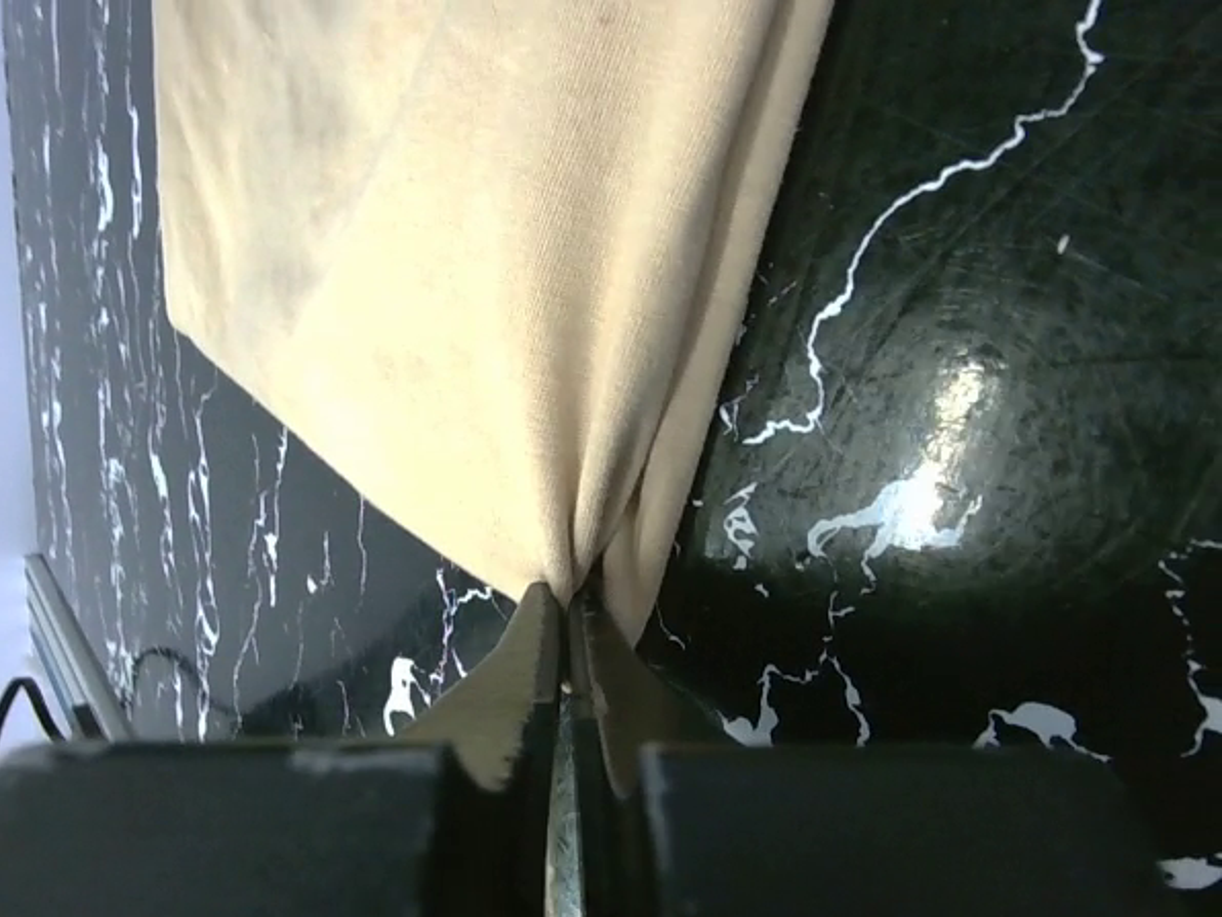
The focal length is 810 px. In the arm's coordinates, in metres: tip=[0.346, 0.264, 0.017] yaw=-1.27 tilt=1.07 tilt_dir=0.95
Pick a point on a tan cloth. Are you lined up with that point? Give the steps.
Tan cloth: pixel (464, 226)
Going straight down, the gripper lands at: (593, 599)
Error right in the image ≈ -0.020 m
Error up in the image ≈ 0.071 m
Image right, in the arm's axes = (cos(yaw), sin(yaw)) = (cos(-1.27), sin(-1.27)) = (0.296, -0.955)
Image up, in the arm's axes = (-sin(yaw), cos(yaw)) = (0.955, 0.296)
Move = error right × image right + error up × image up = -0.020 × (0.296, -0.955) + 0.071 × (0.955, 0.296) = (0.062, 0.040) m
Goal = tip + move = (0.346, 0.264) + (0.062, 0.040) = (0.408, 0.304) m
Length of the move = √(0.062² + 0.040²) = 0.074 m
Lined up (within 0.02 m)? 0.074 ≥ 0.02, so no
